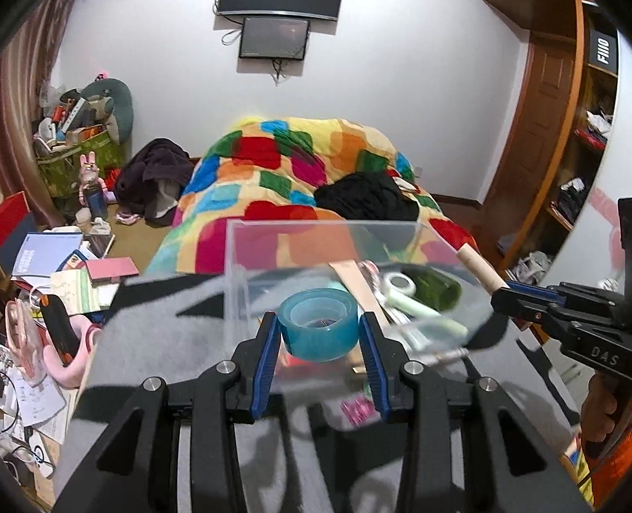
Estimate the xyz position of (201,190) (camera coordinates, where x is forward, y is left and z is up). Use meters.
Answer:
(0.675, 0.338, 0.193)

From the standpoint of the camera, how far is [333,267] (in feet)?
1.020

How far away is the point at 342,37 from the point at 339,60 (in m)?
0.171

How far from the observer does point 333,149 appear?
845mm

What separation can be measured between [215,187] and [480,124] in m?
2.218

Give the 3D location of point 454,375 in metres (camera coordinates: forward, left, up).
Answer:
(0.211, -0.142, -0.123)

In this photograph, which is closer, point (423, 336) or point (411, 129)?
point (423, 336)

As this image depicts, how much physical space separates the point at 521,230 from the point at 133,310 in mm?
1685

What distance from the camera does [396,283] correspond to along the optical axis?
28.9 cm

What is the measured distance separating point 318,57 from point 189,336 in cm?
170.4

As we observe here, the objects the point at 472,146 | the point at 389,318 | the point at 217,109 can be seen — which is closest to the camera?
the point at 389,318

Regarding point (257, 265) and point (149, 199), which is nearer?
point (257, 265)

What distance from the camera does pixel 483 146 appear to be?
1816 mm

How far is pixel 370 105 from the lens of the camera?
1526mm

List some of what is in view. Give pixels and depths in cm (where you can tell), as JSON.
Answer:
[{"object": "colourful quilt", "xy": [300, 162], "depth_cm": 79.2}, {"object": "clear plastic box", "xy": [238, 278]}, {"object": "blue tape roll", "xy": [319, 330], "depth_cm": 10.7}]

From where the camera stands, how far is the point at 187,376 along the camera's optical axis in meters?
0.180

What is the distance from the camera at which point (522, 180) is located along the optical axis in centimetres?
155.6

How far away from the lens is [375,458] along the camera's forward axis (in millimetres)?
144
